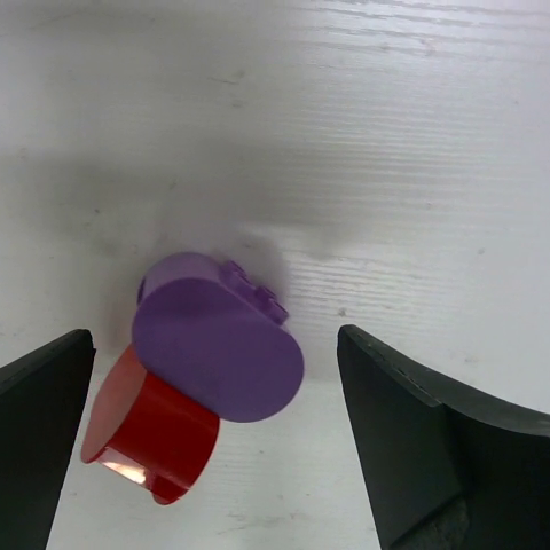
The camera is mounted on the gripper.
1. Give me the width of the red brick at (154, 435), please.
Approximately 31 millimetres.
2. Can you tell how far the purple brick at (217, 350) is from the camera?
Approximately 144 millimetres.
